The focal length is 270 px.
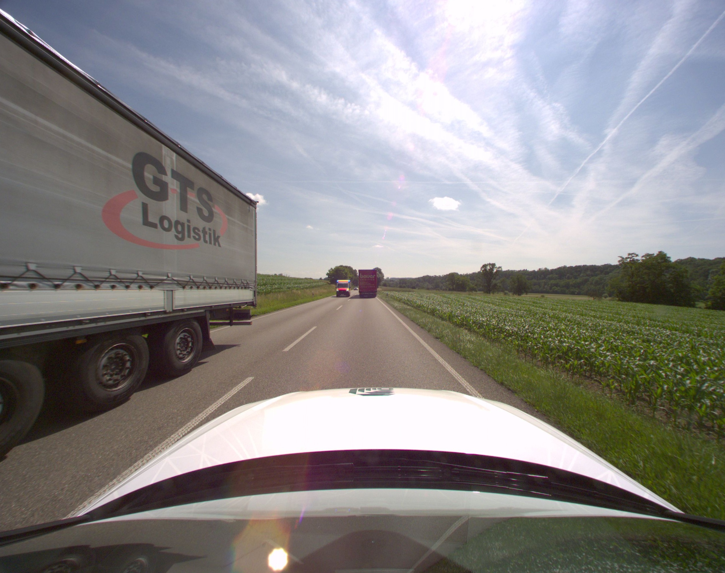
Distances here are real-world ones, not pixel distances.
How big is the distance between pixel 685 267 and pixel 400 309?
103278 mm

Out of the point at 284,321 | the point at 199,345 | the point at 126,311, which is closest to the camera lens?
the point at 126,311

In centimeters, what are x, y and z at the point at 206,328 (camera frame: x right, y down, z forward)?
(-328, 87, 551)

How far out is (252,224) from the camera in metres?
7.69

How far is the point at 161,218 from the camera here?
4.20m

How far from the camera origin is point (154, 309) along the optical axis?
4150 millimetres

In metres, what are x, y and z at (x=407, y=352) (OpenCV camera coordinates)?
(0.91, 1.53, 6.25)

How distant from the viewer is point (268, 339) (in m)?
8.28

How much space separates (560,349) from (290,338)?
319 inches

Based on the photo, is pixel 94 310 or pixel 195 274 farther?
pixel 195 274

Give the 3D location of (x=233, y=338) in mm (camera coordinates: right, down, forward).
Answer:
(-3321, 1305, 6705)

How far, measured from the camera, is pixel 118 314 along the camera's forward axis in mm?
3491

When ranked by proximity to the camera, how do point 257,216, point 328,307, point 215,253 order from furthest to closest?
point 328,307
point 257,216
point 215,253

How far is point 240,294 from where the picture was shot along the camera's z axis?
6.84 m

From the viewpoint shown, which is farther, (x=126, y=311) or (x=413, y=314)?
(x=413, y=314)

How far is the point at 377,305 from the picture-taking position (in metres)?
22.5

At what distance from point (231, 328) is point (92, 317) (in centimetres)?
343

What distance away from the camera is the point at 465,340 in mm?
7191

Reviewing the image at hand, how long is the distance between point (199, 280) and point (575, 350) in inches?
367

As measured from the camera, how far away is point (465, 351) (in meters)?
5.99

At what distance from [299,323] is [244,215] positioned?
567 centimetres

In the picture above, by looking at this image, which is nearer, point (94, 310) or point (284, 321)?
point (94, 310)

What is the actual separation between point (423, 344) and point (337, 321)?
5636 mm
